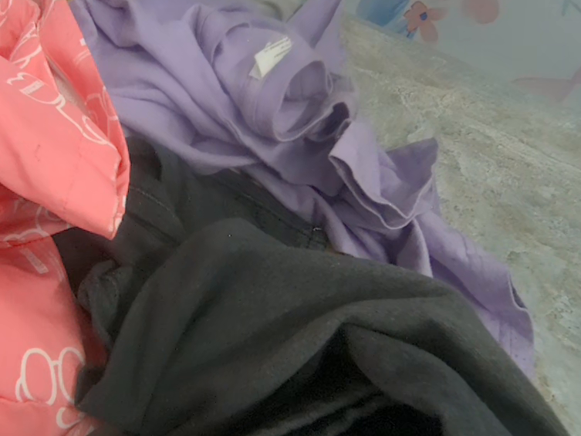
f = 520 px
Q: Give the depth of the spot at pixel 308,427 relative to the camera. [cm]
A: 20.3
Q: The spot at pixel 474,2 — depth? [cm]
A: 63.1
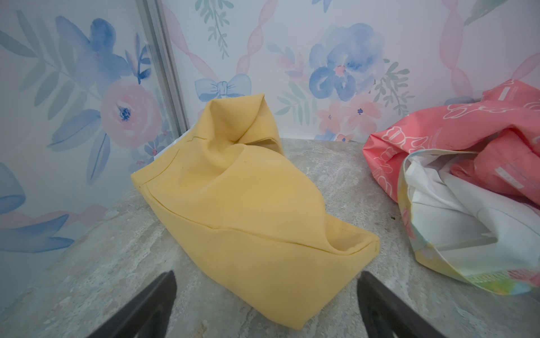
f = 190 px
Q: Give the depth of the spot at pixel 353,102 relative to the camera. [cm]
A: 43.3
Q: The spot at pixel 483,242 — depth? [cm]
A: 16.9
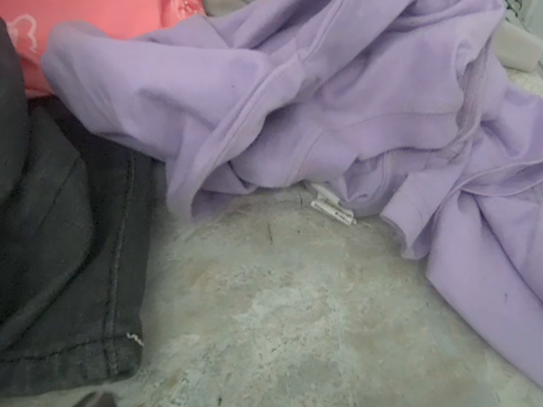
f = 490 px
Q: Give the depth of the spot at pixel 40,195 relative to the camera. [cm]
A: 22.9
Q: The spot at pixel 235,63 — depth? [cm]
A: 19.1
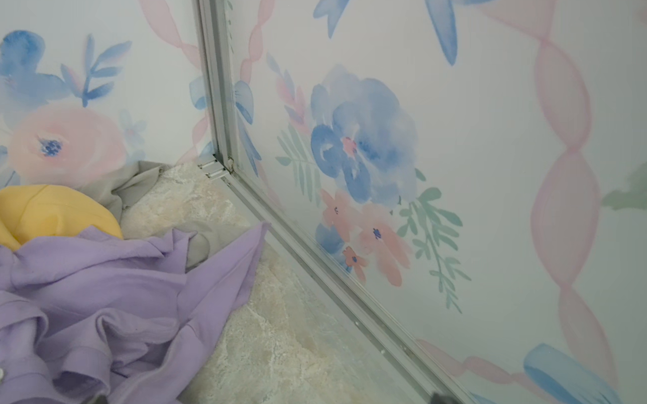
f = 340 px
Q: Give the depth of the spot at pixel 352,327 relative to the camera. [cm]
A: 38.3
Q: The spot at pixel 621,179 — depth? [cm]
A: 22.0
